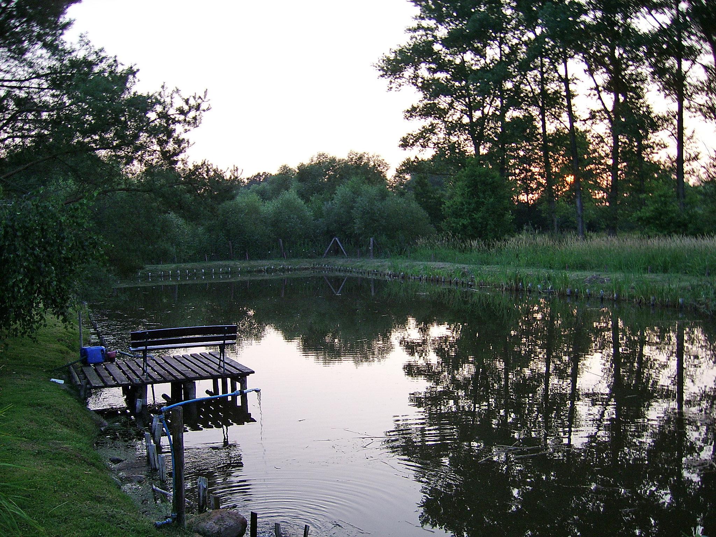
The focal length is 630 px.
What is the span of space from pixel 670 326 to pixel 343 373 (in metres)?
8.23

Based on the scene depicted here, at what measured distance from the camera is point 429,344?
13.8 m

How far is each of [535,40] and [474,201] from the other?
8.42 meters

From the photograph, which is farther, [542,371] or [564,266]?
[564,266]

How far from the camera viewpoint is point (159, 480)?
20.1 ft

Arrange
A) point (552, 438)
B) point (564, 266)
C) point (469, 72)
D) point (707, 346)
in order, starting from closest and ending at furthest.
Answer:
point (552, 438) < point (707, 346) < point (564, 266) < point (469, 72)

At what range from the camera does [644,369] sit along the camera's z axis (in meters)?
10.6

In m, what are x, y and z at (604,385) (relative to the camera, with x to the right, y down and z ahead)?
(3.78, 1.79, 9.65)

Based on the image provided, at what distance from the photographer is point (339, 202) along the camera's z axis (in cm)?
4734

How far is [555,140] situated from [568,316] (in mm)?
22729

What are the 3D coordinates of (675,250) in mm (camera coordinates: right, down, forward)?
(10046, -570, 19938)

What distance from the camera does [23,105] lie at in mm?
11273

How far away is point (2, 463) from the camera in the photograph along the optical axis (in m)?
3.83

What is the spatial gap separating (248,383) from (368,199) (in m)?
34.1

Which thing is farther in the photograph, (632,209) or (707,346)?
(632,209)

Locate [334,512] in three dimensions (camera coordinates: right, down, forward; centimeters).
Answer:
(-21, 219, 566)

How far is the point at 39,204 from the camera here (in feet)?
24.5

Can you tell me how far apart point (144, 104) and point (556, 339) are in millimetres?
9982

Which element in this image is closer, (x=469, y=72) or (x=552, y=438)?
(x=552, y=438)

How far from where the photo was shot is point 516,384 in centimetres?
980

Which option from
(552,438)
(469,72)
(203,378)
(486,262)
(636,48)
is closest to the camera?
(636,48)

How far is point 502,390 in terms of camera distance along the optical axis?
9508 mm

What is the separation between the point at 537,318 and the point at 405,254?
2294cm
